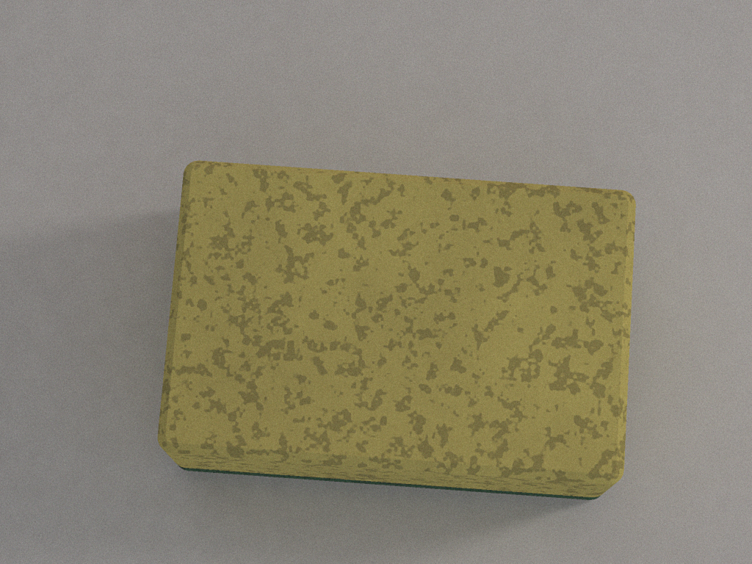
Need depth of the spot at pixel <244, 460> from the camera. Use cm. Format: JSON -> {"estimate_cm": 41.1}
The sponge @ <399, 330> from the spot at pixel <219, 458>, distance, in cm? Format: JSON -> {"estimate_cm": 4.9}
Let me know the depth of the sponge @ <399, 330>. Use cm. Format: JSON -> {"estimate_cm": 40.9}
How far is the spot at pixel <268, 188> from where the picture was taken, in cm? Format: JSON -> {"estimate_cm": 41.6}
